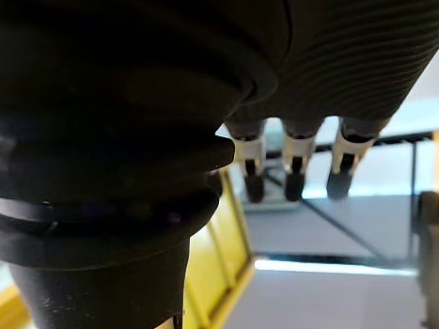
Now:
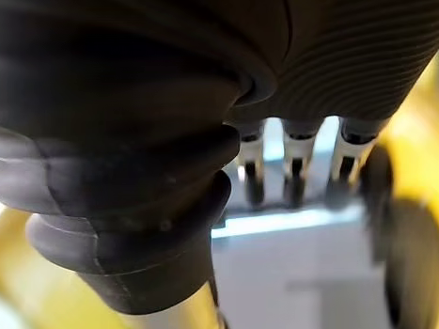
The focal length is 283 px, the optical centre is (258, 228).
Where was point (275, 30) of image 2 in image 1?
on the gripper
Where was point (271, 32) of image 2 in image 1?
on the gripper
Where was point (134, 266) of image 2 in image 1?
on the gripper
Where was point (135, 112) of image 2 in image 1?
on the gripper
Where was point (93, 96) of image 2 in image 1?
on the gripper
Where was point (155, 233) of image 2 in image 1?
on the gripper
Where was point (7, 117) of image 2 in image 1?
on the gripper
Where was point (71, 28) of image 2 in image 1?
on the gripper
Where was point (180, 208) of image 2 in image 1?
on the gripper
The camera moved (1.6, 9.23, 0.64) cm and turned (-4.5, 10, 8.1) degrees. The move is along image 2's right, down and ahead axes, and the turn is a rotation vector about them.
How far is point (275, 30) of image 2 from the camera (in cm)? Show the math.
In image 1: it moves with the camera, so can't triangulate
Depth by eye ≈ 5.1 cm
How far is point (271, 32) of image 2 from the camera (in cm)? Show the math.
In image 1: it moves with the camera, so can't triangulate
Depth by eye ≈ 5.1 cm
